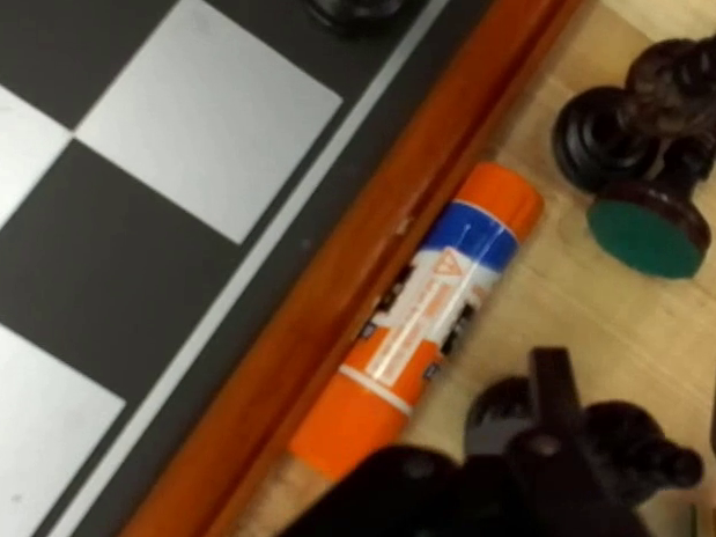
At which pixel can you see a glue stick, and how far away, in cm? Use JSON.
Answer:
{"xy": [423, 315], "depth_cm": 19.1}

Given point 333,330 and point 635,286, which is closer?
point 333,330

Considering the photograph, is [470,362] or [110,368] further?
[470,362]

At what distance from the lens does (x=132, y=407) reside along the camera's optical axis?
182mm

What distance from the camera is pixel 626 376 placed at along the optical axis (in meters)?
0.21

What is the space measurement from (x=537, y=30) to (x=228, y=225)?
0.09 m

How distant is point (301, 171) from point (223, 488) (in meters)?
0.07

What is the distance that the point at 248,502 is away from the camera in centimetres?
19.0

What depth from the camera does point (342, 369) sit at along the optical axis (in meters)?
0.19

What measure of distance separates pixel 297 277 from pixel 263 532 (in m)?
0.06

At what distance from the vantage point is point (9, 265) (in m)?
0.18

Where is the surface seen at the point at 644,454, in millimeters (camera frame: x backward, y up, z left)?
(-176, -40, -62)

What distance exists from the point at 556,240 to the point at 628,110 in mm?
45

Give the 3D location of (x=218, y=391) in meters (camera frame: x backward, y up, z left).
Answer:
(-0.185, -0.026, 0.029)

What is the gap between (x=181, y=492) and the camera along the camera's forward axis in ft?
0.59

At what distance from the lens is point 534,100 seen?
221mm

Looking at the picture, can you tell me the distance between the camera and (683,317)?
0.710ft
